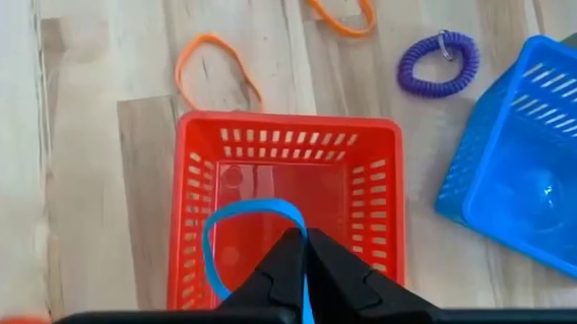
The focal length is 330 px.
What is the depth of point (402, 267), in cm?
16.2
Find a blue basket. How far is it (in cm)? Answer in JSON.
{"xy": [518, 193], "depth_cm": 22.5}
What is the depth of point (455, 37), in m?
0.23
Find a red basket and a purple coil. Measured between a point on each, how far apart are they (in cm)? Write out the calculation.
Red basket: at (319, 162), depth ≈ 21.3 cm
Purple coil: at (428, 89), depth ≈ 22.6 cm
Offset in the image plane ≈ 9.2 cm
Depth offset = 22.6 - 21.3 = 1.3 cm
Total distance = √(offset in the image plane² + depth offset²) = √(9.2² + 1.3²) = 9.3 cm
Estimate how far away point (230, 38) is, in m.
0.23
